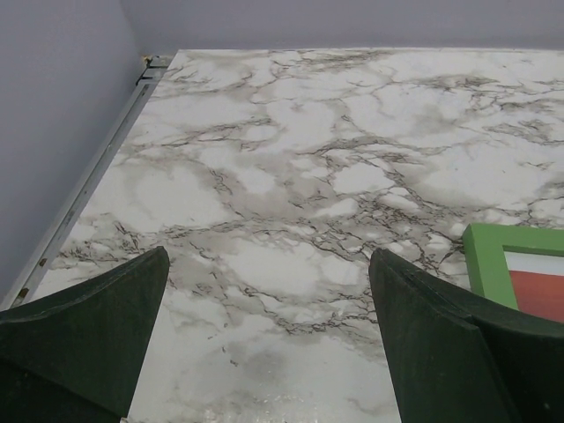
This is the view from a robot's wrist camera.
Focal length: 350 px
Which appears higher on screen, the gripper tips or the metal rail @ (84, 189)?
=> the metal rail @ (84, 189)
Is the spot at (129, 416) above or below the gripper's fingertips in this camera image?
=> below
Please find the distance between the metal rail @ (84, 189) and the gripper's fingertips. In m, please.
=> 0.304
